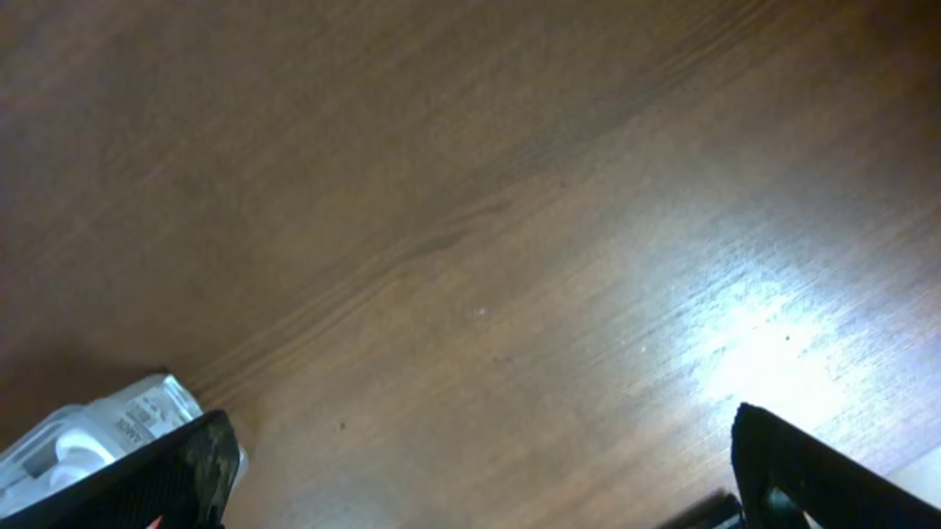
- In this wrist-cam shot, is the white bottle @ (86, 435) on the left or the right side of the fingers?
- Left
